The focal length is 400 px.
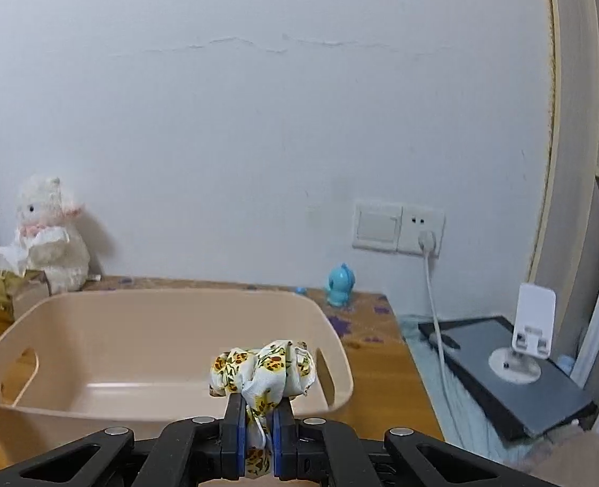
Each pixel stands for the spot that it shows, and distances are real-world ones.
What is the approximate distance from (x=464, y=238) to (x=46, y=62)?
902 millimetres

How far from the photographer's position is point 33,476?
0.057 meters

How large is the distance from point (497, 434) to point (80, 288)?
2.508 ft

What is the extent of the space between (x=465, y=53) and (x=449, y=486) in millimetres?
762

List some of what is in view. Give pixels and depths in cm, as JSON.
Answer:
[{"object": "beige bin", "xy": [177, 306], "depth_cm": 40.6}, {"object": "white floral scrunchie", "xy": [265, 367], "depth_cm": 12.3}, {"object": "tablet", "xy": [524, 404], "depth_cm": 48.9}]

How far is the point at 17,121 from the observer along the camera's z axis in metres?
0.658

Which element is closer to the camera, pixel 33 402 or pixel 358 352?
pixel 33 402

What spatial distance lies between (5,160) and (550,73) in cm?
114.0

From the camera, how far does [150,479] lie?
5.9 cm

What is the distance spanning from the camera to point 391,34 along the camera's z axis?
634mm

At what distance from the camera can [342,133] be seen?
2.245 feet

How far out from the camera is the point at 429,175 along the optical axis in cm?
70.2

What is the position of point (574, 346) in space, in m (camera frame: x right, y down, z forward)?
(0.648, 0.204, 0.742)

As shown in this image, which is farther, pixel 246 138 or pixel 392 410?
pixel 246 138

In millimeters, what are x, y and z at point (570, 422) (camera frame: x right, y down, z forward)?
(432, 250, 466)

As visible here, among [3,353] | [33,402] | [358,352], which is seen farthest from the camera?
[358,352]

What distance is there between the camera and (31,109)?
0.653m

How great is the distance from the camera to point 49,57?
626 millimetres
